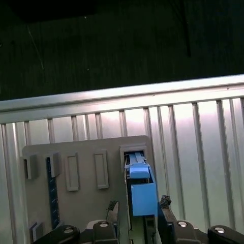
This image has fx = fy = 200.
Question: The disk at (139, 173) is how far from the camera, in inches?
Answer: 6.5 inches.

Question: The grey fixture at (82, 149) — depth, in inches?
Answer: 12.6 inches.

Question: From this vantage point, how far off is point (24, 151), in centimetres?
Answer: 32.5 centimetres.

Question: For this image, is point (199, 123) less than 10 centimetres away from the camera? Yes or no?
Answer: No.

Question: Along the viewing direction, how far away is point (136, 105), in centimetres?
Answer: 32.8 centimetres.

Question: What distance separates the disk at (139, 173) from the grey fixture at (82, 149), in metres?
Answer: 0.174 metres.

